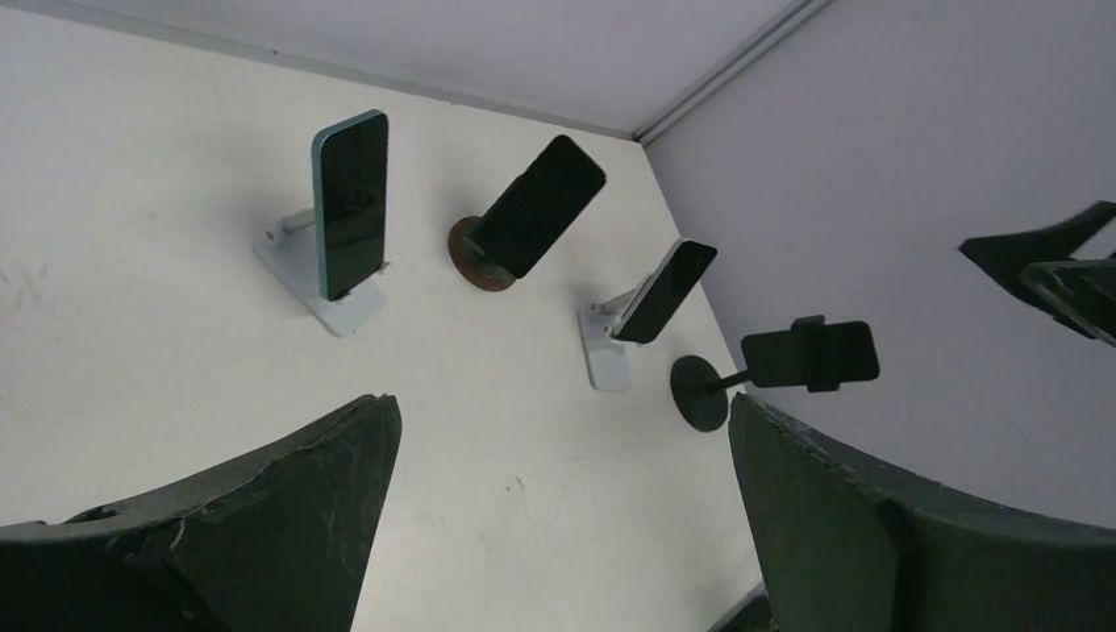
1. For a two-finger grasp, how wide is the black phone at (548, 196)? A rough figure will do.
About 7 centimeters.
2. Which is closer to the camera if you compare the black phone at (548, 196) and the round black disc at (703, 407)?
The black phone.
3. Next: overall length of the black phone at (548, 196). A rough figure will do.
About 14 centimeters.
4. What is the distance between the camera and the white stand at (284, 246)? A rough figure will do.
About 49 centimeters.
